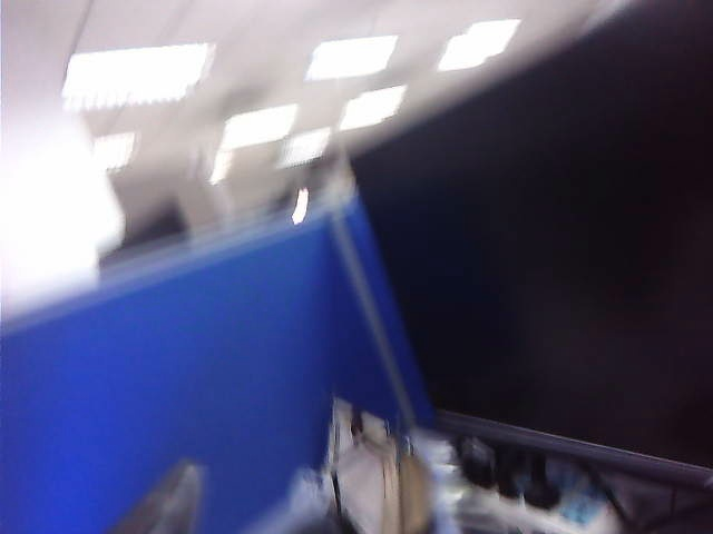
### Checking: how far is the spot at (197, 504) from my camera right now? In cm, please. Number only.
61.8

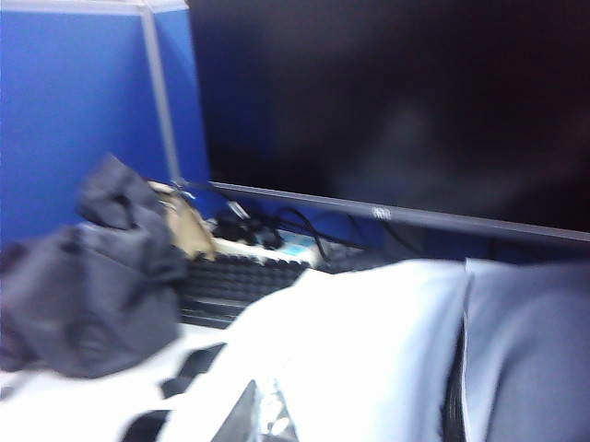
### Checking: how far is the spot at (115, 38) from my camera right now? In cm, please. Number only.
71.7

